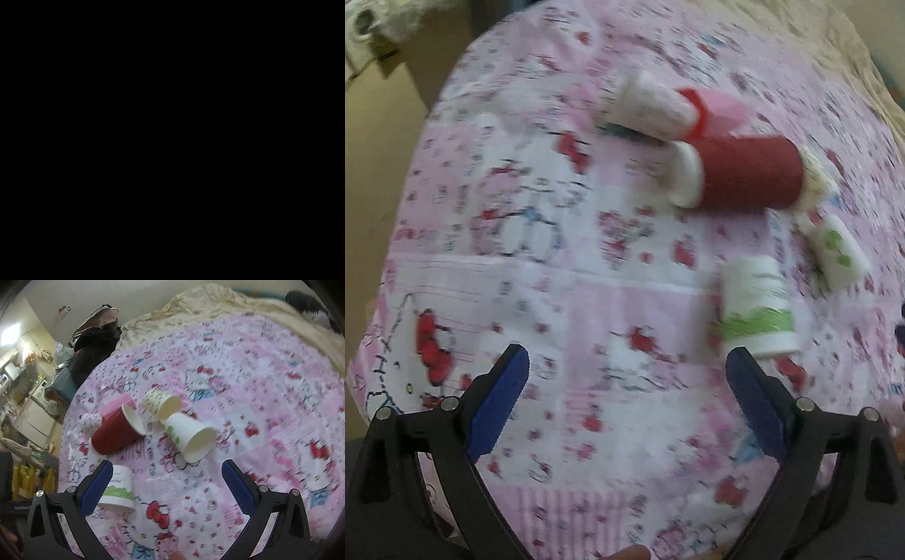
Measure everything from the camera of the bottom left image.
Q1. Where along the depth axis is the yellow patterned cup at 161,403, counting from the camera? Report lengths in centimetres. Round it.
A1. 26 cm

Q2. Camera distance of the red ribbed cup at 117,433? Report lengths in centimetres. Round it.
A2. 26 cm

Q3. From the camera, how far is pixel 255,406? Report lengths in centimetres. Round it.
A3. 23 cm

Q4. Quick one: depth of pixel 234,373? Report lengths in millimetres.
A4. 297 mm

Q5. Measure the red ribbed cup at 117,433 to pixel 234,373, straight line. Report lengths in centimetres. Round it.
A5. 32 cm

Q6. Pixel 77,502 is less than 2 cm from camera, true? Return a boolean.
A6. False

